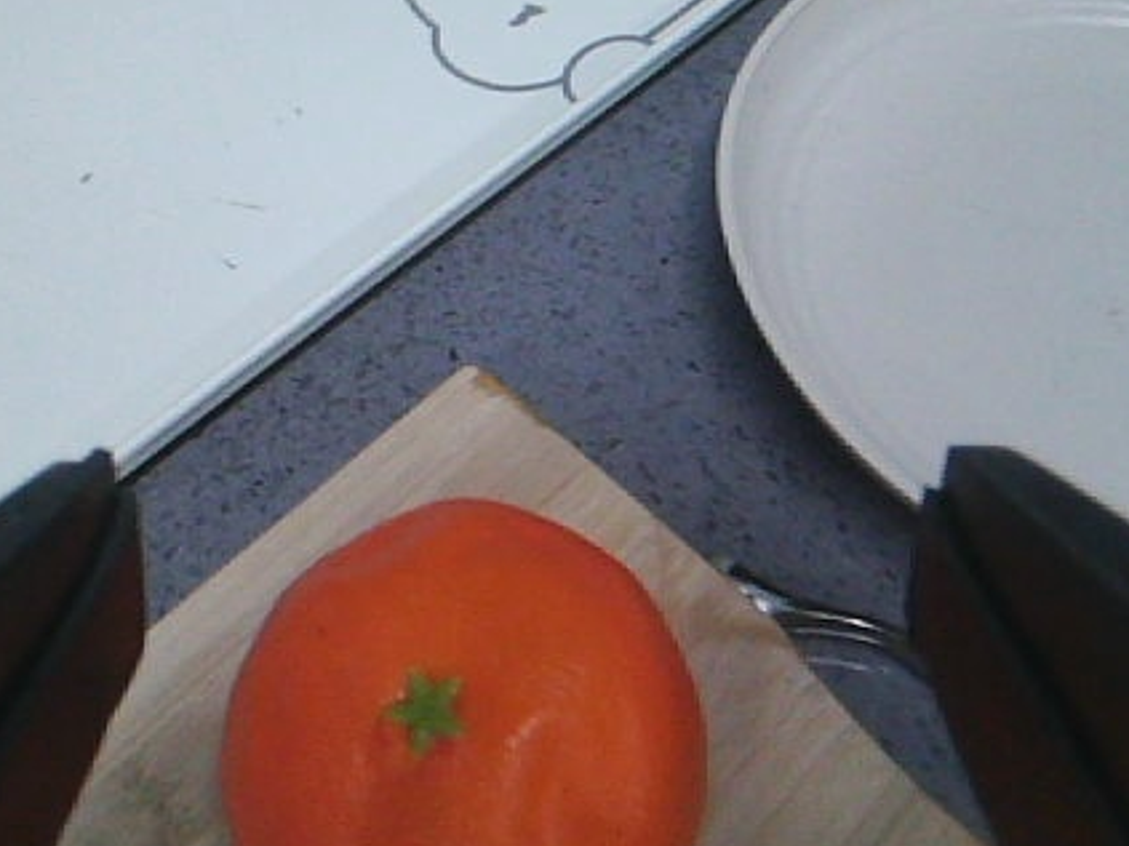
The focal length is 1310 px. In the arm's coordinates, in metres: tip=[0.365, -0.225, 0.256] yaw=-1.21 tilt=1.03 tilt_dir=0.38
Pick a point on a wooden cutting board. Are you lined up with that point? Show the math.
Wooden cutting board: pixel (820, 836)
Going straight down, the gripper lands at: (506, 824)
Gap right in the picture ≈ 0.052 m
Gap up in the picture ≈ 0.013 m
Picture right, in the arm's axes = (cos(yaw), sin(yaw)) = (cos(-1.21), sin(-1.21)) = (0.353, -0.936)
Picture up, in the arm's axes = (-sin(yaw), cos(yaw)) = (0.936, 0.353)
Move = gap right · picture right + gap up · picture up = 0.052 · (0.353, -0.936) + 0.013 · (0.936, 0.353) = (0.031, -0.044) m
Goal = tip + move = (0.365, -0.225) + (0.031, -0.044) = (0.396, -0.269) m
Length of the move = √(0.031² + (-0.044)²) = 0.054 m
Lined up (within 0.02 m)? 0.054 ≥ 0.02, so no
